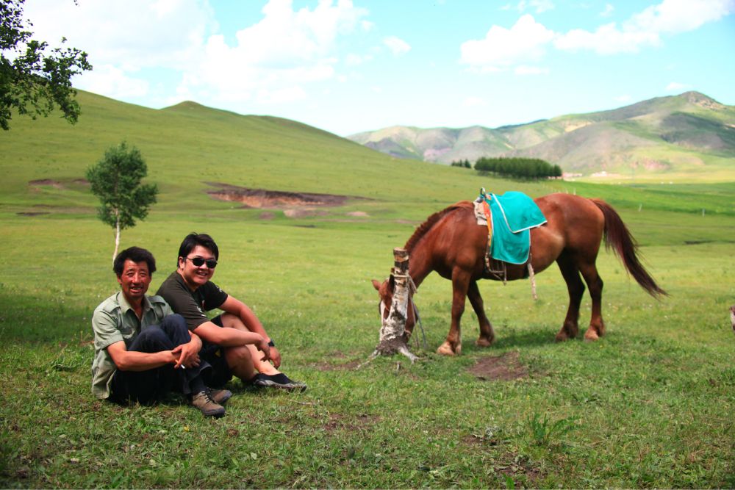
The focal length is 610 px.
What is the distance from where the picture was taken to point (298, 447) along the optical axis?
5.22 metres

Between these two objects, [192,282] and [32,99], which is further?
[32,99]

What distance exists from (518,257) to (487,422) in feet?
18.9

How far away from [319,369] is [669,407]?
4777mm

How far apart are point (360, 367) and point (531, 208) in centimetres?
483

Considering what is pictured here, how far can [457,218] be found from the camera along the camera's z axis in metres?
11.3

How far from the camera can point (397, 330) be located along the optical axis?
31.6ft

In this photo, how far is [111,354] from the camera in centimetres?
588

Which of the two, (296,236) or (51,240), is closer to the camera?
(51,240)

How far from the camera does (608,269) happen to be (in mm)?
30922

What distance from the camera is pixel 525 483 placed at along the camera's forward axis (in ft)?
15.6

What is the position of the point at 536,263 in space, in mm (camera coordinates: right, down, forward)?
(3226, 351, 11758)

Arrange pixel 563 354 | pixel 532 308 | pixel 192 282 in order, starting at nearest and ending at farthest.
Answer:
pixel 192 282 → pixel 563 354 → pixel 532 308

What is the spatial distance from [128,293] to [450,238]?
6348 mm

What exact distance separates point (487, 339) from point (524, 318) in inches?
205

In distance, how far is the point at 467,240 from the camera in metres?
11.1

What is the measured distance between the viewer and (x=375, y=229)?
1940 inches

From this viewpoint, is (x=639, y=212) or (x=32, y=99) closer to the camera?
(x=32, y=99)

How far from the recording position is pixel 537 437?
5.36 metres

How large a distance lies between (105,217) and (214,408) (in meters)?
29.0

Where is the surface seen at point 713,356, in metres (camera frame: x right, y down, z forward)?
(5.52, 1.78, 9.81)

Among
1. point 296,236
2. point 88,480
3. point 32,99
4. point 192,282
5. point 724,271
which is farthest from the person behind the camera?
point 296,236

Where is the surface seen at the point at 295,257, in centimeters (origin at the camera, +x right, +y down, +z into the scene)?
(-380, 66, 3259)
